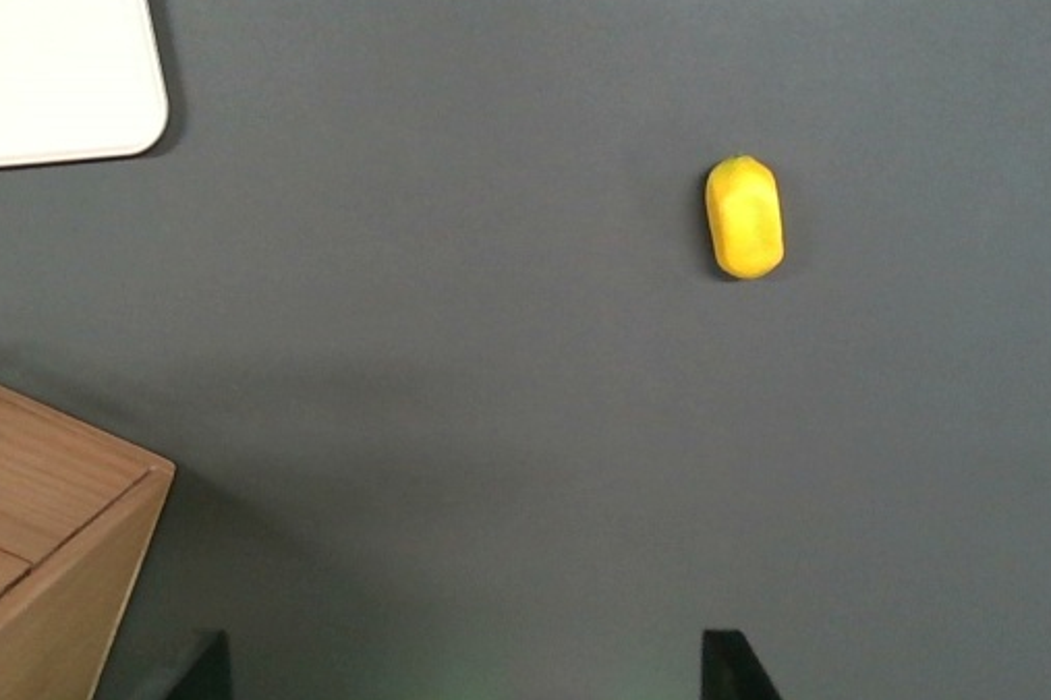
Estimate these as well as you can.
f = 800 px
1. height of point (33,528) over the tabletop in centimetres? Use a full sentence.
Relative to the tabletop, the height of point (33,528) is 13.4 cm.
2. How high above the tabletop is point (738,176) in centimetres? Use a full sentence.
Point (738,176) is 3.7 cm above the tabletop.
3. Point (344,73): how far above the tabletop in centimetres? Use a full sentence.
Point (344,73) is 0.0 cm above the tabletop.
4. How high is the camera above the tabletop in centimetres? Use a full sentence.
The lens's height over the tabletop is 57.2 cm.
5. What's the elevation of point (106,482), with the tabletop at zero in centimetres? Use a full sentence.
Relative to the tabletop, the height of point (106,482) is 5.8 cm.
